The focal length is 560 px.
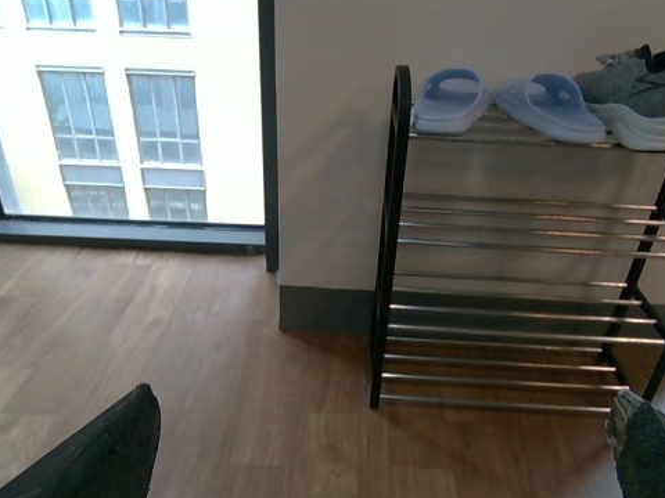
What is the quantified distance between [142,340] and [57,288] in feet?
1.104

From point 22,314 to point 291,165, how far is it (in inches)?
27.00

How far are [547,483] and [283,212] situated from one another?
68.2 centimetres

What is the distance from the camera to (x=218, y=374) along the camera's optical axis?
103.0cm

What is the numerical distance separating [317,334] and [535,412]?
454 mm

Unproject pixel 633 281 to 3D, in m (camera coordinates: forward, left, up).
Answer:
(1.126, -0.617, -0.067)

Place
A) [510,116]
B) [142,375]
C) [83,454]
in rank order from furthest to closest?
1. [142,375]
2. [510,116]
3. [83,454]

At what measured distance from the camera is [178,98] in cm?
154.7

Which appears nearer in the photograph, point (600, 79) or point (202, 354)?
point (600, 79)

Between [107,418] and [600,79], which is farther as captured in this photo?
[600,79]

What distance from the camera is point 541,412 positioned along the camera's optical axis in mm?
952

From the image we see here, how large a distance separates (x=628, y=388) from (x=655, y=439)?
106.6 cm

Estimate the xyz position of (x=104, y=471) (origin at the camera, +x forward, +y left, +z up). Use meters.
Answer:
(0.079, 0.034, -0.033)

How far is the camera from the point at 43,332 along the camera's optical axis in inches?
44.85

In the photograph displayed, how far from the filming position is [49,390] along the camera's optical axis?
0.985 m

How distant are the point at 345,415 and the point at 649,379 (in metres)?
0.576

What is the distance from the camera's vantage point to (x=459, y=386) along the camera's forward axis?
0.996m

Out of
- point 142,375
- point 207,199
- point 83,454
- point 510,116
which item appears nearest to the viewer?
point 83,454

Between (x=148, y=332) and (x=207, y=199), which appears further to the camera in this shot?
(x=207, y=199)

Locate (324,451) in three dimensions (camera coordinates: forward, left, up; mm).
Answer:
(868, 12, -327)

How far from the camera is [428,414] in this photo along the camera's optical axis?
3.105 ft

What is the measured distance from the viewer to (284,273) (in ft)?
3.875

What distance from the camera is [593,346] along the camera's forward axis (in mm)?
1107
